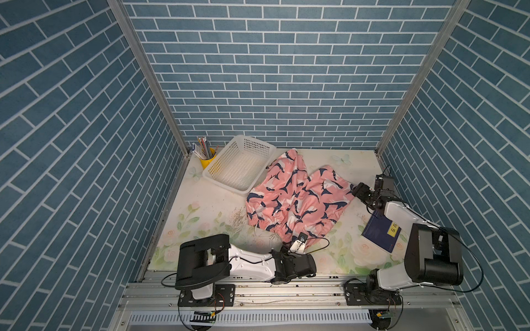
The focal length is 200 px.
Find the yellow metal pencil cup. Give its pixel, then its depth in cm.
(204, 162), 106.4 cm
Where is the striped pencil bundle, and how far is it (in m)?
(207, 153), 1.069 m
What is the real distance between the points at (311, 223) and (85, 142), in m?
0.83
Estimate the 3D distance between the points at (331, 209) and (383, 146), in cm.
58.7
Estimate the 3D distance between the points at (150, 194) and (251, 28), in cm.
81.9
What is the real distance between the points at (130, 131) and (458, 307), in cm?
138.8
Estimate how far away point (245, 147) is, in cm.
118.9
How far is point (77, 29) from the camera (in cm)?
56.7
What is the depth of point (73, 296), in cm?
56.7
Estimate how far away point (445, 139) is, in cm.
79.1
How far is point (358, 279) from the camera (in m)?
0.75
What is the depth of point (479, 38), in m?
0.67
